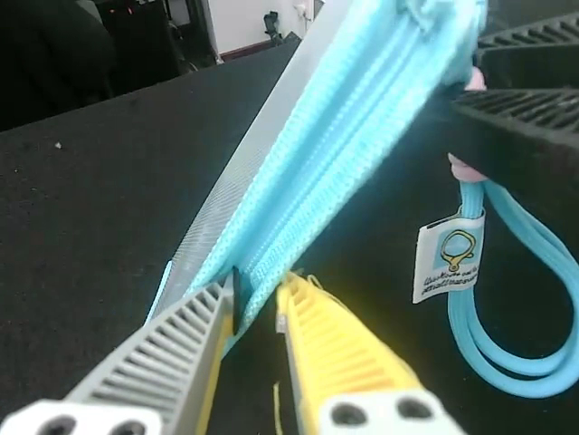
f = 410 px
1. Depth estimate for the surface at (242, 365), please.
around 23.9 centimetres
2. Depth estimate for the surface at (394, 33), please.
around 10.0 centimetres
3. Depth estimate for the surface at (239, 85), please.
around 44.2 centimetres
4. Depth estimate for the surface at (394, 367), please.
around 8.4 centimetres
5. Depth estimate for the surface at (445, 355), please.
around 23.1 centimetres
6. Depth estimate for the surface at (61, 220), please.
around 33.7 centimetres
